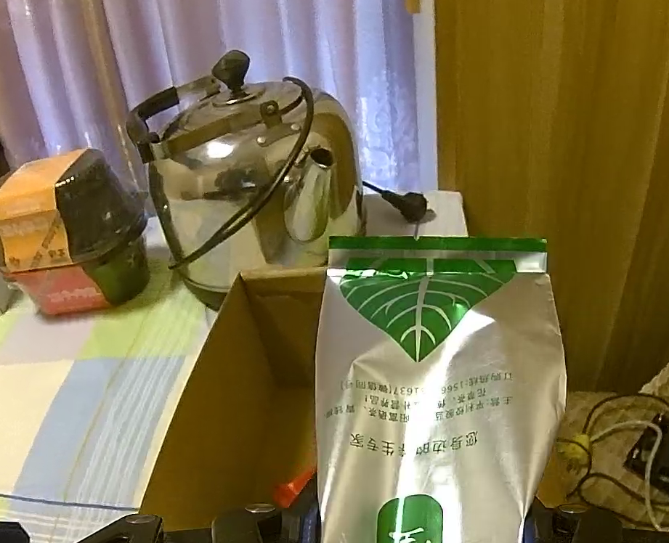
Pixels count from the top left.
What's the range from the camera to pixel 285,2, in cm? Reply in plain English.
From the lens, pixel 285,2 is about 135.2 cm away.

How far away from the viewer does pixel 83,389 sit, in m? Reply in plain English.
From the viewpoint of this photo, pixel 83,389 is 0.521 m away.

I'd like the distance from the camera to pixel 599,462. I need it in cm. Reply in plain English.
Pixel 599,462 is at a depth of 69.5 cm.

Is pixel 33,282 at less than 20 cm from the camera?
No

